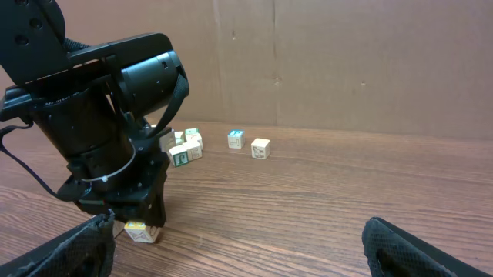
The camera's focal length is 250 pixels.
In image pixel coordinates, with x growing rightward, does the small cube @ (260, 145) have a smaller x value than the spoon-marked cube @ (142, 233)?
no
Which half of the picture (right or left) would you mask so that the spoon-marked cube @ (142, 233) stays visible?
right
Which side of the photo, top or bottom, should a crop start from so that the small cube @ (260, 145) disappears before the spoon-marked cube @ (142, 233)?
top
